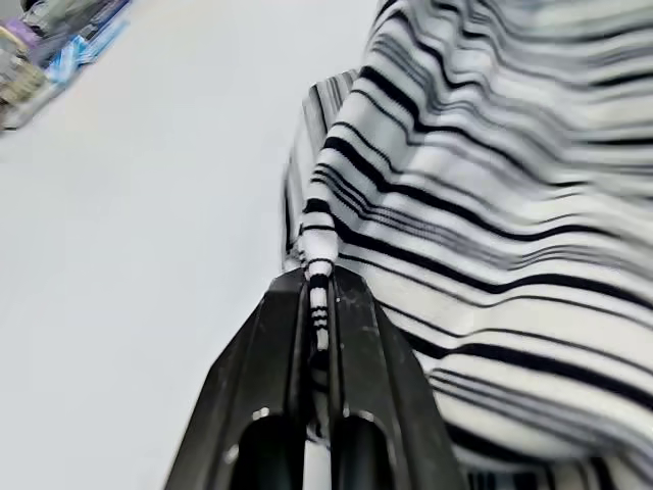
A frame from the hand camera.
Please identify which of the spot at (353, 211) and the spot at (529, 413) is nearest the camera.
The spot at (529, 413), it seems.
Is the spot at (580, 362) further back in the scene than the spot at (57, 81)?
No.
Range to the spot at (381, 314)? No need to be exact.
Somewhere near 66 mm.
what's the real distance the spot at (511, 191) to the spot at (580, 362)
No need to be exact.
59 mm or so.
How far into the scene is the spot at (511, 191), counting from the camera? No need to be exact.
104 mm.
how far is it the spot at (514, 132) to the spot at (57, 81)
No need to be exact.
approx 717 mm
